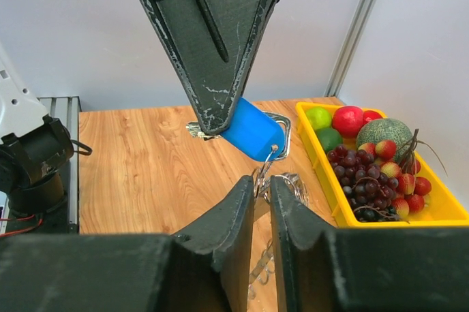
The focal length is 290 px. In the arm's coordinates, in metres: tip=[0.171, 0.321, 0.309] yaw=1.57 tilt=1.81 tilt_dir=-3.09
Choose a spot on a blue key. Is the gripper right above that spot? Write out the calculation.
Blue key: at (254, 132)
Going straight down, the gripper lands at: (253, 183)
Gap right in the image ≈ -0.004 m
Gap up in the image ≈ 0.011 m
Image right, in the arm's axes = (cos(yaw), sin(yaw)) = (cos(1.57), sin(1.57)) = (0.001, 1.000)
Image up, in the arm's axes = (-sin(yaw), cos(yaw)) = (-1.000, 0.001)
Move = gap right · image right + gap up · image up = -0.004 · (0.001, 1.000) + 0.011 · (-1.000, 0.001) = (-0.011, -0.004) m
Target = tip + move = (0.171, 0.321) + (-0.011, -0.004) = (0.160, 0.317) m
Length of the move = √((-0.011)² + (-0.004)²) = 0.012 m
Lined up (within 0.02 m)? 0.012 < 0.02, so yes
